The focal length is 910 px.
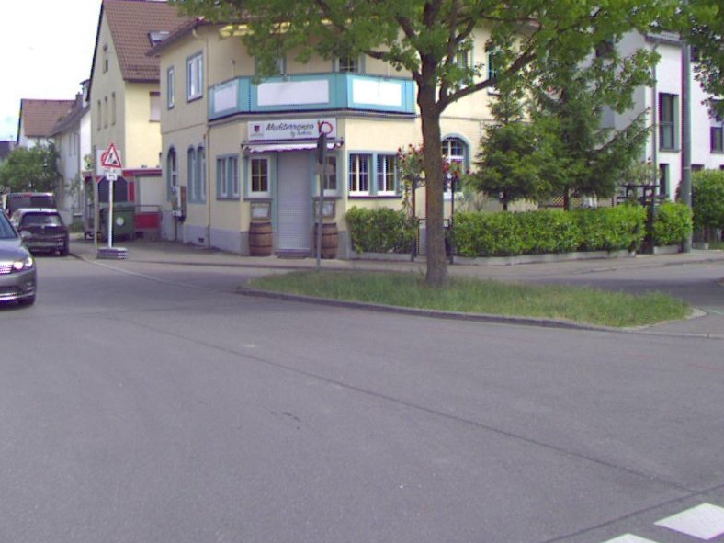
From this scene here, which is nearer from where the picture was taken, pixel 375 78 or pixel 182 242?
pixel 375 78

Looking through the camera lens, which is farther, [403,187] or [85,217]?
[85,217]

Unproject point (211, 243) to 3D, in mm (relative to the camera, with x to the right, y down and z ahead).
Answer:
(-4803, -826, 28745)

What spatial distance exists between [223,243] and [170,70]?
28.7 feet

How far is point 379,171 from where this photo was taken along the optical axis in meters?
26.5

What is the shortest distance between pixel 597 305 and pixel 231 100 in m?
15.9

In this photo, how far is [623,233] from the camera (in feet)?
97.6

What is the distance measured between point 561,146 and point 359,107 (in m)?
6.19

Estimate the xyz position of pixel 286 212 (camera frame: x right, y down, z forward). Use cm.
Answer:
(-220, -162, 2603)

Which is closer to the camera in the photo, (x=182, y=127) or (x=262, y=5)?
(x=262, y=5)

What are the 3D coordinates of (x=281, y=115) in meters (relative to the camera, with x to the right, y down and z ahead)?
(-2.28, -4.24, 25.57)

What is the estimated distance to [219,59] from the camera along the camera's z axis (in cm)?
2818

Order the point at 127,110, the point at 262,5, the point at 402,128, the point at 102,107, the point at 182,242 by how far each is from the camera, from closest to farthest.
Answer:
1. the point at 262,5
2. the point at 402,128
3. the point at 182,242
4. the point at 127,110
5. the point at 102,107

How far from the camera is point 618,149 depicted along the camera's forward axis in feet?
90.2

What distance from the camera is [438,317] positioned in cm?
1203

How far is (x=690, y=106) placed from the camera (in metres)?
32.8

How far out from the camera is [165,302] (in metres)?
13.6

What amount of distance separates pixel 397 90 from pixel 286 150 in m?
3.72

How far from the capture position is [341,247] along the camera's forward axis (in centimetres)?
2566

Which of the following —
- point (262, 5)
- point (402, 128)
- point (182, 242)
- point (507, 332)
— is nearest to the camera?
point (507, 332)

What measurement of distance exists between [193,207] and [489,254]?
1058 cm

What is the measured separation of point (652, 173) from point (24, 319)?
31.0m

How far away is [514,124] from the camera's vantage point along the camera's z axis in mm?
25903
